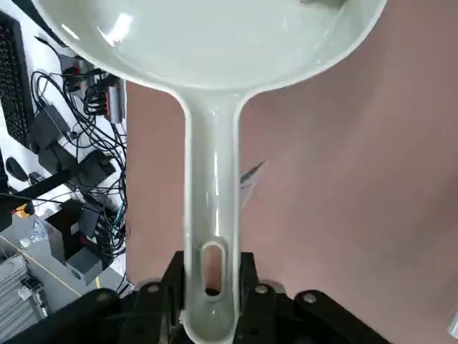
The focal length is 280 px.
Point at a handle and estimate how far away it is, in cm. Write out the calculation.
Pixel: (212, 175)
Endpoints: (184, 218), (238, 218)
Size in the image = 238 - 184 = 54 px
Physical size: about 2.8 cm
Distance from the camera = focal length * physical size / size in the image = 280 * 2.8 / 54 = 14.5 cm
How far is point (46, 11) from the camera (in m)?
0.149
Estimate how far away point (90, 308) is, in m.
0.096
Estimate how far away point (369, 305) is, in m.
0.600
